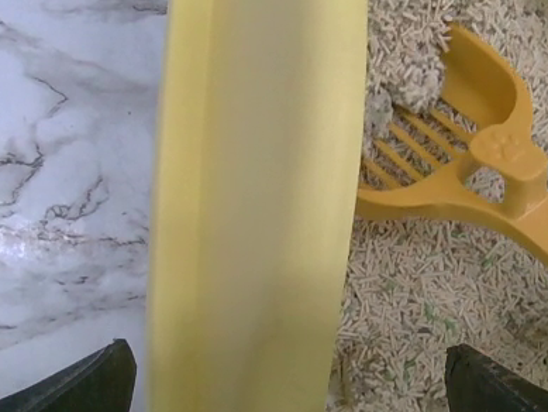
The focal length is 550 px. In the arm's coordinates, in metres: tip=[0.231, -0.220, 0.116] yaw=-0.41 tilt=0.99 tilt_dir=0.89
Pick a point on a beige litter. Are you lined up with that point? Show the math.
Beige litter: pixel (434, 285)
Going straight down, the gripper lands at: (287, 358)
Offset right in the image ≈ 0.105 m
Offset up in the image ≈ 0.027 m
Image right, in the arm's axes = (cos(yaw), sin(yaw)) = (cos(-0.41), sin(-0.41)) = (0.917, -0.399)
Image up, in the arm's axes = (-sin(yaw), cos(yaw)) = (0.399, 0.917)
Move = offset right × image right + offset up × image up = 0.105 × (0.917, -0.399) + 0.027 × (0.399, 0.917) = (0.107, -0.017) m
New position = tip + move = (0.231, -0.220) + (0.107, -0.017) = (0.338, -0.237) m
Length of the move = √(0.107² + (-0.017)²) = 0.108 m
Lined up (within 0.02 m)? 0.108 ≥ 0.02, so no
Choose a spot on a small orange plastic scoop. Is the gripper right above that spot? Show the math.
Small orange plastic scoop: pixel (490, 137)
Going straight down, the gripper lands at: (287, 358)
Offset right in the image ≈ 0.088 m
Offset up in the image ≈ 0.079 m
Image right, in the arm's axes = (cos(yaw), sin(yaw)) = (cos(-0.41), sin(-0.41)) = (0.917, -0.399)
Image up, in the arm's axes = (-sin(yaw), cos(yaw)) = (0.399, 0.917)
Move = offset right × image right + offset up × image up = 0.088 × (0.917, -0.399) + 0.079 × (0.399, 0.917) = (0.112, 0.037) m
New position = tip + move = (0.231, -0.220) + (0.112, 0.037) = (0.343, -0.183) m
Length of the move = √(0.112² + 0.037²) = 0.118 m
Lined up (within 0.02 m)? 0.118 ≥ 0.02, so no
